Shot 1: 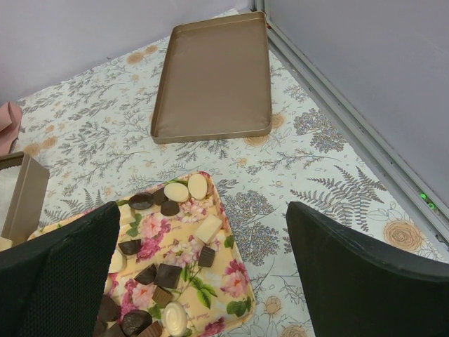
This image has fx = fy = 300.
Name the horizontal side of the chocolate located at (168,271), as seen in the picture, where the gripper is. Right.
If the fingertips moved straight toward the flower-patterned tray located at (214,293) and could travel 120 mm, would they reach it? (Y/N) N.
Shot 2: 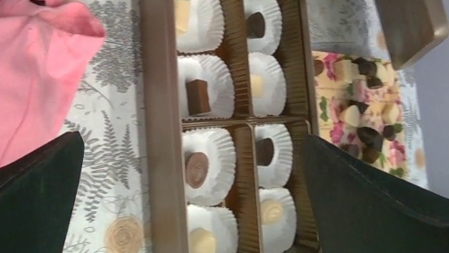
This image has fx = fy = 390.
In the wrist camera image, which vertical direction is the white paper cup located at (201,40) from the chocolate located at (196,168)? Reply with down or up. Up.
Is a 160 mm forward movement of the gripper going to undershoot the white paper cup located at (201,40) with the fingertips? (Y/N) Y.
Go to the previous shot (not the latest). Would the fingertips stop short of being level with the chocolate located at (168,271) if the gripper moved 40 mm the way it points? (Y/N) Y.
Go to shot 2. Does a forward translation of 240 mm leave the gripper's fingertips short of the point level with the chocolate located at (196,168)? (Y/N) N.
